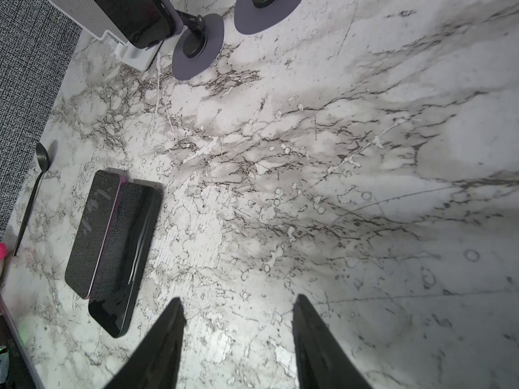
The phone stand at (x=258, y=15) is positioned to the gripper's right.
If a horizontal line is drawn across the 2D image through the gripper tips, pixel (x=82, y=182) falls above it.
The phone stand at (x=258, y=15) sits 22.8 cm from the camera.
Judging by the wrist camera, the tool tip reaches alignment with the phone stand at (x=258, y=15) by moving up.
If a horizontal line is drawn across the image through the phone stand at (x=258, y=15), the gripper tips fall below it.
